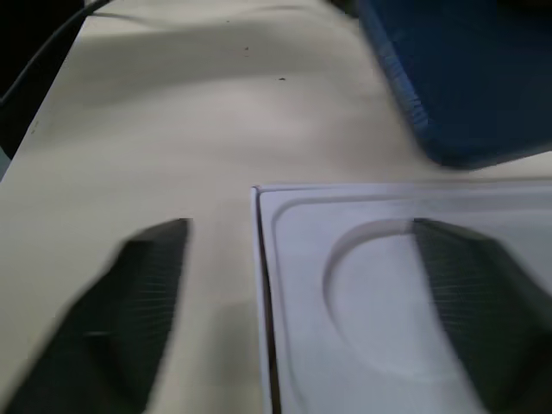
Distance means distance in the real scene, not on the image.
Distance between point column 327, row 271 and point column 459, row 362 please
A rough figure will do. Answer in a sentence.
The distance from point column 327, row 271 to point column 459, row 362 is 43 mm.

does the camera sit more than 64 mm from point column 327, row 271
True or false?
True.

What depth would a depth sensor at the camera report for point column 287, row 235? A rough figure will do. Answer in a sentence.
Point column 287, row 235 has a depth from the camera of 113 mm.

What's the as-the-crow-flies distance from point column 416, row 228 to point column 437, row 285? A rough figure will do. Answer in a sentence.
Point column 416, row 228 and point column 437, row 285 sit about 18 mm from each other.

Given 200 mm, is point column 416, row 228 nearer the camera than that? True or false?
True.

